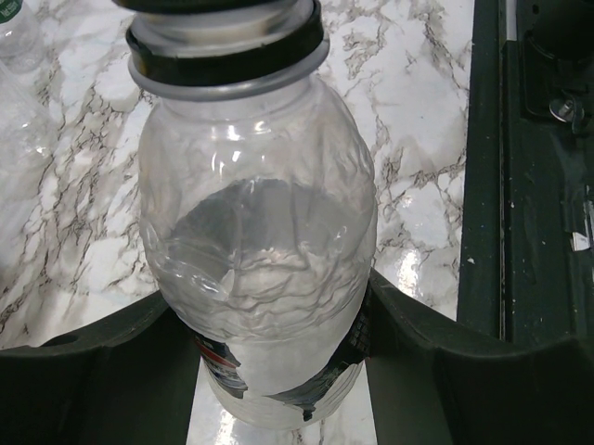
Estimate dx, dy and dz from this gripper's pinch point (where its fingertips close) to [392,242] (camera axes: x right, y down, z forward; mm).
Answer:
(77, -7, 129)

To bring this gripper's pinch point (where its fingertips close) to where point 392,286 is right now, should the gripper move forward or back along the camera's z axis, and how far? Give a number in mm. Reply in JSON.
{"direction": "back", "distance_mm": 33}

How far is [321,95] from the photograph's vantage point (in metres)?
0.073

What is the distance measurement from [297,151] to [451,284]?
23.3 cm

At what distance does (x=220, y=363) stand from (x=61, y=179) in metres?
0.285

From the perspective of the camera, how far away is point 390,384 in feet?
0.314

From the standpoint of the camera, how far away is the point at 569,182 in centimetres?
30.4

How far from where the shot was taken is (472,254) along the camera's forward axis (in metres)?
0.282

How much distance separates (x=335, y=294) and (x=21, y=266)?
285 millimetres

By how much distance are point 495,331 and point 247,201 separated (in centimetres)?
25.6

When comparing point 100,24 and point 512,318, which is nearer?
point 512,318

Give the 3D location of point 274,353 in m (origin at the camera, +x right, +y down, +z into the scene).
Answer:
(-0.006, 0.029, 0.084)

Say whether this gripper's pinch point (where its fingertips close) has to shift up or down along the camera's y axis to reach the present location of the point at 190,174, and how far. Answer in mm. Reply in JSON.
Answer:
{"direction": "up", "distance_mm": 28}

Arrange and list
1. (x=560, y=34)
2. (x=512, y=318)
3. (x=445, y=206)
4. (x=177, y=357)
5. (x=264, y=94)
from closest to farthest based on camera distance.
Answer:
(x=264, y=94) → (x=177, y=357) → (x=512, y=318) → (x=445, y=206) → (x=560, y=34)

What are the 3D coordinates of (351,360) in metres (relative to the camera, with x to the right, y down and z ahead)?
(0.015, 0.040, 0.109)

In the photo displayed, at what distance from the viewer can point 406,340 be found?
0.081m

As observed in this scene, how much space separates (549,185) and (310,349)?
30.6 cm

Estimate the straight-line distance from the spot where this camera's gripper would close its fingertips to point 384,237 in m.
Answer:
0.149

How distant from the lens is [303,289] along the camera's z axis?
0.072 metres

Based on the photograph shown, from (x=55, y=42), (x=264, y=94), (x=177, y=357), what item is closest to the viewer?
(x=264, y=94)

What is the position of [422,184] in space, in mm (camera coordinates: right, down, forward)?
(102, -35, 301)

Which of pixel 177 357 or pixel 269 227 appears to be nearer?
pixel 269 227

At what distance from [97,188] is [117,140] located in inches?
1.98

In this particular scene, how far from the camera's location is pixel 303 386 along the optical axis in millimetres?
99

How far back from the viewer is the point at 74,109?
334 mm

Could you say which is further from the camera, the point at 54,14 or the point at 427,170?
the point at 54,14

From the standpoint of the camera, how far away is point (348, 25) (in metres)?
0.389
